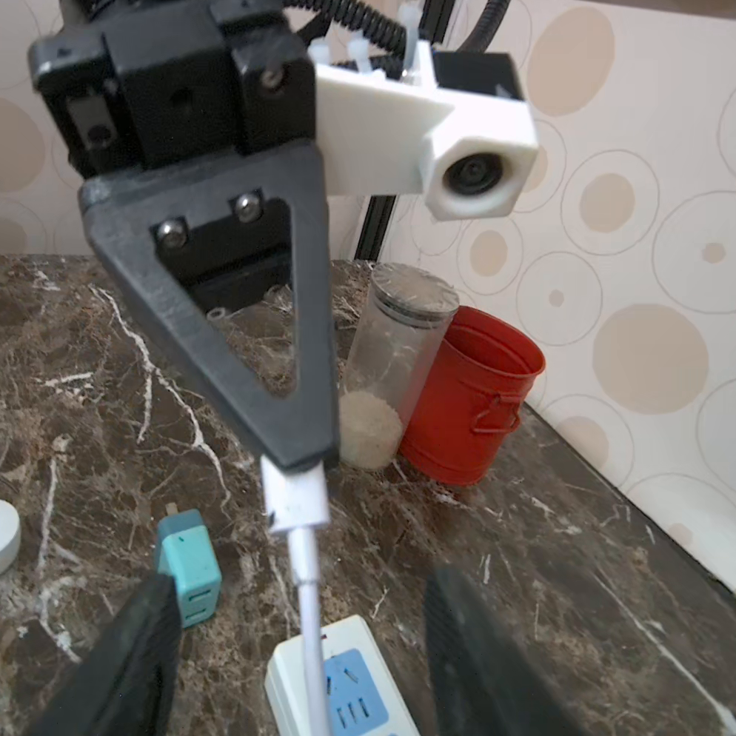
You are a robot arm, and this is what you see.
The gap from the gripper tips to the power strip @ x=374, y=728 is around 20.5 cm.
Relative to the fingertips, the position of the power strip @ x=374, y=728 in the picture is lower.
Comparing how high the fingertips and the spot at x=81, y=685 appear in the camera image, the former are higher.
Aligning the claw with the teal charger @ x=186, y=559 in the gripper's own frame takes 6.6 cm left and 15.4 cm down.
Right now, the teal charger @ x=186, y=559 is 21.1 cm from the gripper tips.
